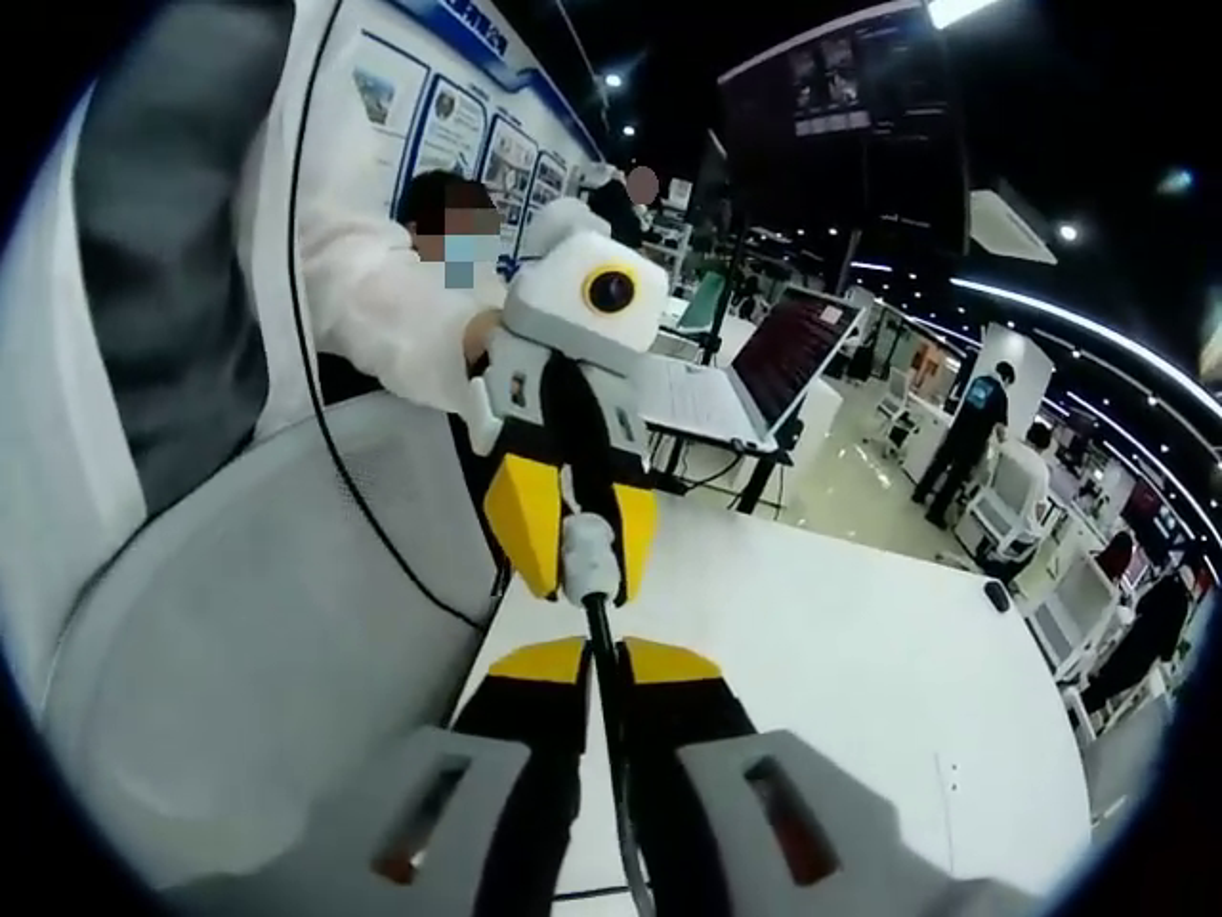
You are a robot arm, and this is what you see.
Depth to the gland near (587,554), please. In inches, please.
about 5.1 in

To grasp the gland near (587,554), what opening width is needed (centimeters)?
about 1.8 cm

